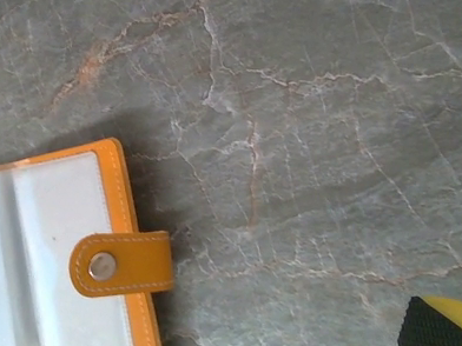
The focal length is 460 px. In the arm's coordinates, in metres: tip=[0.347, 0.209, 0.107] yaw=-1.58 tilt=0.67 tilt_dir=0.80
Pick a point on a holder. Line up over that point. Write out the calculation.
Holder: pixel (33, 272)
Going straight down, the gripper lands at: (294, 237)
Offset right in the picture ≈ -0.123 m
Offset up in the picture ≈ -0.027 m
Picture right, in the arm's axes = (cos(yaw), sin(yaw)) = (cos(-1.58), sin(-1.58)) = (-0.009, -1.000)
Picture up, in the arm's axes = (-sin(yaw), cos(yaw)) = (1.000, -0.009)
Move = offset right × picture right + offset up × picture up = -0.123 × (-0.009, -1.000) + (-0.027) × (1.000, -0.009) = (-0.026, 0.123) m
New position = tip + move = (0.347, 0.209) + (-0.026, 0.123) = (0.321, 0.332) m
Length of the move = √((-0.026)² + 0.123²) = 0.126 m
Already lined up (within 0.02 m)? 0.126 ≥ 0.02, so no
